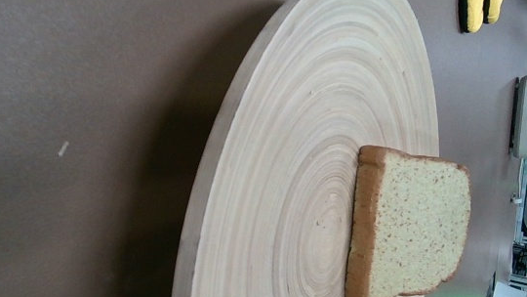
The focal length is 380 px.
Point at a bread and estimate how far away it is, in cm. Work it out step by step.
Pixel: (411, 198)
Edges: (402, 294), (417, 156)
Size in pixels = sqrt((417 - 402)**2 + (294 - 156)**2) = 139 px
True size ~ 10.2 cm
Distance = focal length * true size / size in pixels = 380 * 10.2 / 139 = 27.9 cm
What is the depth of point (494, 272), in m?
1.165
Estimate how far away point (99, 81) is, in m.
0.125
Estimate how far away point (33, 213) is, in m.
0.113
